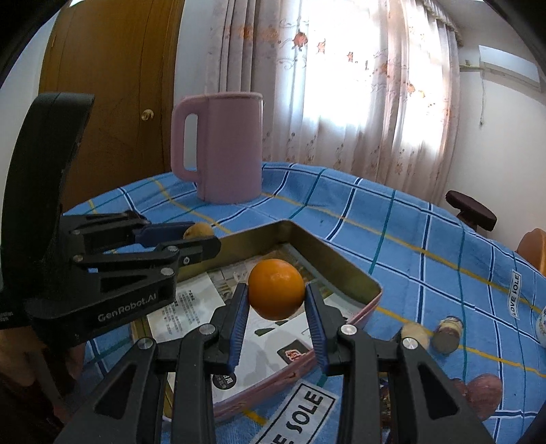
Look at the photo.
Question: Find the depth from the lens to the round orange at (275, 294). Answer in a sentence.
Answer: The camera sees the round orange at (275, 294) at a depth of 107mm.

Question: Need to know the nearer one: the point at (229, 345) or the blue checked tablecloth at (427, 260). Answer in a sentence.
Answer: Of the point at (229, 345) and the blue checked tablecloth at (427, 260), nearest the camera position is the point at (229, 345).

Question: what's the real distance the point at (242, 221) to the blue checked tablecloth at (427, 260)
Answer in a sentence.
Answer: In the real scene, the point at (242, 221) and the blue checked tablecloth at (427, 260) are separated by 309mm, point to point.

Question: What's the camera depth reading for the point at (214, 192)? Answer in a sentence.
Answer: The estimated depth of the point at (214, 192) from the camera is 383mm.

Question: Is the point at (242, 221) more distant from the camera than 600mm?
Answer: Nope

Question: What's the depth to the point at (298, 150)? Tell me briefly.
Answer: Measured from the camera, the point at (298, 150) is 1044mm away.

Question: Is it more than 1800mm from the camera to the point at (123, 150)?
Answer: Nope

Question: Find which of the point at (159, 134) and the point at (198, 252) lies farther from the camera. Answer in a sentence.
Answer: Of the two, the point at (159, 134) and the point at (198, 252), the farther is the point at (159, 134).

